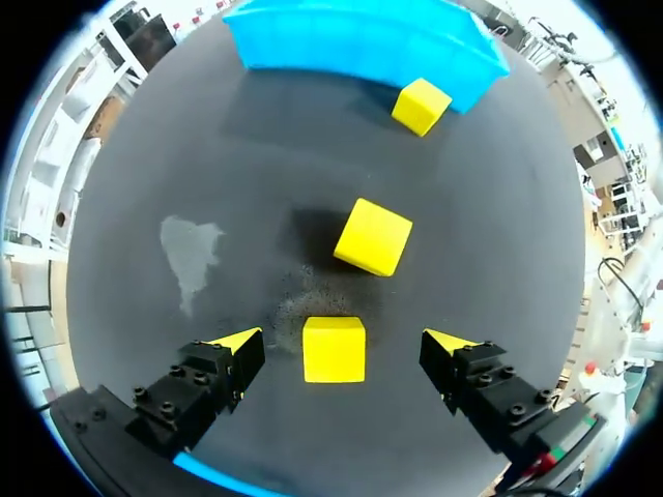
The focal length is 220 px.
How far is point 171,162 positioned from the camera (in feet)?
0.423

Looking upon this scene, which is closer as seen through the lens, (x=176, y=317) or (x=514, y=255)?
(x=176, y=317)

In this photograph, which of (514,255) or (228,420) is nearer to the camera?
(228,420)

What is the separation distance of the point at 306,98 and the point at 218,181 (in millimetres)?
95

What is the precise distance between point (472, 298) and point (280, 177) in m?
0.159

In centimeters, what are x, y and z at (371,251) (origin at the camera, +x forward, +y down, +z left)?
(10.3, -0.1, -1.4)

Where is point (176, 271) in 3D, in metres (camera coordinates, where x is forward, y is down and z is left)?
(0.122, 0.013, 0.117)

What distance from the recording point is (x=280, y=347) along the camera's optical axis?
124 mm

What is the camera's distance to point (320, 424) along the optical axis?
120mm

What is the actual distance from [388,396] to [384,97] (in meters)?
0.231

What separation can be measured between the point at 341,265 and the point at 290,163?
76mm

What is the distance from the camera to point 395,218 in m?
0.105

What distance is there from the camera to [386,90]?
0.148 m

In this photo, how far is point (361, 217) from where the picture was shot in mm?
104

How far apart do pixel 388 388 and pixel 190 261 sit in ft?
0.532

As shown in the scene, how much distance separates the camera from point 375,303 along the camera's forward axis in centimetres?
13.1

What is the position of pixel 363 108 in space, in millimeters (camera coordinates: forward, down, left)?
(144, -114, -17)

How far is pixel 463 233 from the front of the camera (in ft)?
0.457

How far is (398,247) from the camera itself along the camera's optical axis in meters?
0.104

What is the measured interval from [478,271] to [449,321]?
0.043 meters
